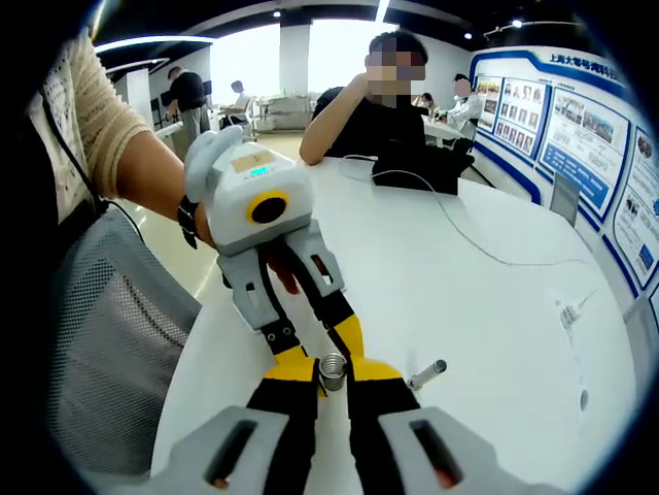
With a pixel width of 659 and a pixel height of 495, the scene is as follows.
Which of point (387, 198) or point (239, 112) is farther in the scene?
point (239, 112)

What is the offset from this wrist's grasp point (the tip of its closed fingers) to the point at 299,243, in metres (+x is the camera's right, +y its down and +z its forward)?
(-0.030, -0.070, 0.036)

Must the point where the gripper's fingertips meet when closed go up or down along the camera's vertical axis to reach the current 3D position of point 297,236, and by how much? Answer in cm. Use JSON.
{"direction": "up", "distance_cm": 7.6}

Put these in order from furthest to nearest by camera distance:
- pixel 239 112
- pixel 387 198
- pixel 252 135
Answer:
1. pixel 252 135
2. pixel 239 112
3. pixel 387 198

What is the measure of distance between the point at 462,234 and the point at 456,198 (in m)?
0.162

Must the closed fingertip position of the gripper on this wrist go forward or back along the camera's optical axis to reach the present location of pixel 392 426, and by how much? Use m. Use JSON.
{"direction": "back", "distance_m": 0.079}

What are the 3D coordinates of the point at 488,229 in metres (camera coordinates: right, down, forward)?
(0.339, -0.056, 0.385)

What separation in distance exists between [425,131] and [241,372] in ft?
6.920

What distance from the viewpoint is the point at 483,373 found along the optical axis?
6.97 inches

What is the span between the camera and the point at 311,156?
0.547 m

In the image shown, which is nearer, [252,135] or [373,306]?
[373,306]

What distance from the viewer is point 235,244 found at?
13.3 cm

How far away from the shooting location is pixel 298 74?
3053 mm

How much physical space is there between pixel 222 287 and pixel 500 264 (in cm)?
45.0

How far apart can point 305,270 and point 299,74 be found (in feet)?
14.903

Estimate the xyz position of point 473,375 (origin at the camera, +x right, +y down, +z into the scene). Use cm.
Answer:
(15.5, 13.4, 17.7)

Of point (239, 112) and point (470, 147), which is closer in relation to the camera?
point (470, 147)

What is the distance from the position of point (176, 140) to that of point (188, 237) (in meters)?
3.343

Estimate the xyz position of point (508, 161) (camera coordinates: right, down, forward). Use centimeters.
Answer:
(242.3, -129.8, 207.2)

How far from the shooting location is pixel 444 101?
2976 mm

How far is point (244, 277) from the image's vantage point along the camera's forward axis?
0.471 ft

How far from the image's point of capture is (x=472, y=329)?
0.221 meters

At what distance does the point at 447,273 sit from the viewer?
28.8 cm

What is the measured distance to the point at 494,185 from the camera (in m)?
2.479

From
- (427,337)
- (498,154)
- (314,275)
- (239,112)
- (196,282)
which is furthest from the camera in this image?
(239,112)

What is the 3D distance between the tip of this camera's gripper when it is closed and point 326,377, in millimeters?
17

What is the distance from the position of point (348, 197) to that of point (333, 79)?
412.4cm
